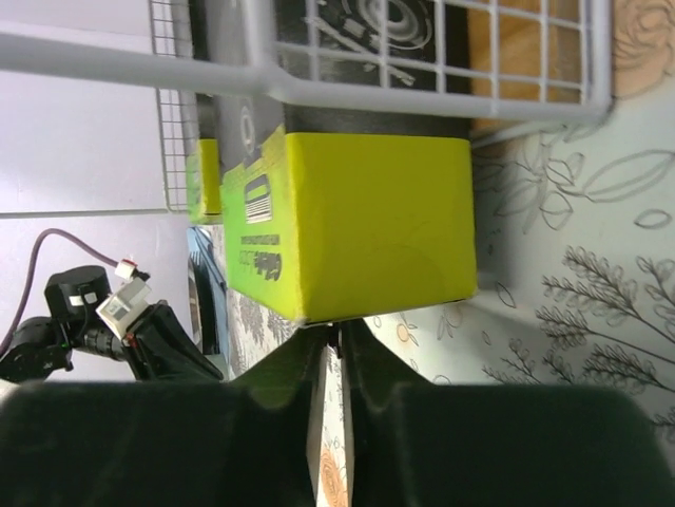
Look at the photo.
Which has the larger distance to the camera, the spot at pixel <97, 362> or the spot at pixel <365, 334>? spot at pixel <97, 362>
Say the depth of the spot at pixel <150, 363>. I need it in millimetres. 518
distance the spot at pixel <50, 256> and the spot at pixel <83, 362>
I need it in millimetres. 241
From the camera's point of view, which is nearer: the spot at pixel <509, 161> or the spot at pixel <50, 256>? spot at pixel <509, 161>
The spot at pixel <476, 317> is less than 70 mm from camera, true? No
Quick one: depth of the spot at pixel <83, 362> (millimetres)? 893
